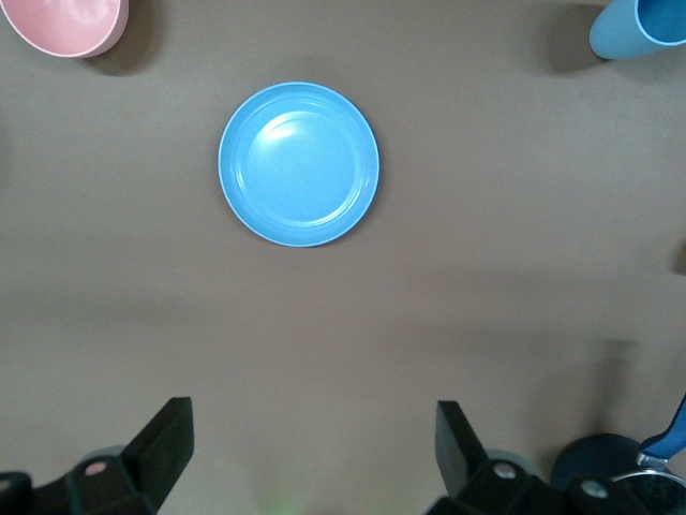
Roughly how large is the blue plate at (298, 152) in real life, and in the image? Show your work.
Physical size ≈ 20.0 cm
Edge pixels: (299, 83), (299, 246)
Apparent size = 246 - 83 = 163 px
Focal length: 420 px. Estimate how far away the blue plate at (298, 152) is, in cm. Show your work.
Distance from the camera = focal length × physical size / apparent size = 420 × 20.0 / 163 = 51.5 cm
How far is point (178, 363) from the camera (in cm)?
59.7
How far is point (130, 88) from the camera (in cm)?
51.8
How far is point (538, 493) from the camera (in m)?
0.10
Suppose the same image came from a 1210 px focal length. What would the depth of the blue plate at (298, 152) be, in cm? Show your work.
Distance from the camera = focal length × physical size / apparent size = 1210 × 20.0 / 163 = 148.5 cm
